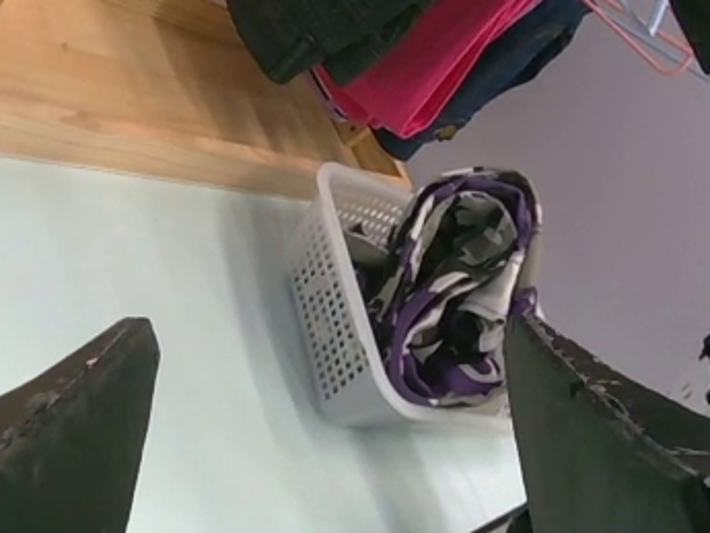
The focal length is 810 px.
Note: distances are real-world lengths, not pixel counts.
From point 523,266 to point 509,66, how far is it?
0.851 feet

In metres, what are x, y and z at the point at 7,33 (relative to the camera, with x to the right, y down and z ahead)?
(-0.306, -0.205, 0.692)

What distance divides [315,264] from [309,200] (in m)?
0.163

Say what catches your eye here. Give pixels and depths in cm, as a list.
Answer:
- white laundry basket (342, 338): 71.8 cm

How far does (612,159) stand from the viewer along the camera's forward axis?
95.1 centimetres

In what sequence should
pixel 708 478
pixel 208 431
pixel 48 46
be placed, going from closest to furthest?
pixel 708 478, pixel 208 431, pixel 48 46

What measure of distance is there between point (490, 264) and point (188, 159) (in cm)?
29.3

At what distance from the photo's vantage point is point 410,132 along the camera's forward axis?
0.787 m

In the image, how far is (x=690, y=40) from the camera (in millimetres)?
437

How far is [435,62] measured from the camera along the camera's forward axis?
747 mm

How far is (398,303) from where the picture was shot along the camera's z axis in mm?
715

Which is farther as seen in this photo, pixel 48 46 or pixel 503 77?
pixel 503 77

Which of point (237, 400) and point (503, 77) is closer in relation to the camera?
point (237, 400)

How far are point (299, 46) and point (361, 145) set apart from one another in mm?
316

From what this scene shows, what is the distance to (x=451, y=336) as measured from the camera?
0.718 m

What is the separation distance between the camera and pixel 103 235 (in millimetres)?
661

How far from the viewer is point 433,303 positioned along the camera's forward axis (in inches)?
27.50

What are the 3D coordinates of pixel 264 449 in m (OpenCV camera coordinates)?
(-0.075, 0.152, 0.671)
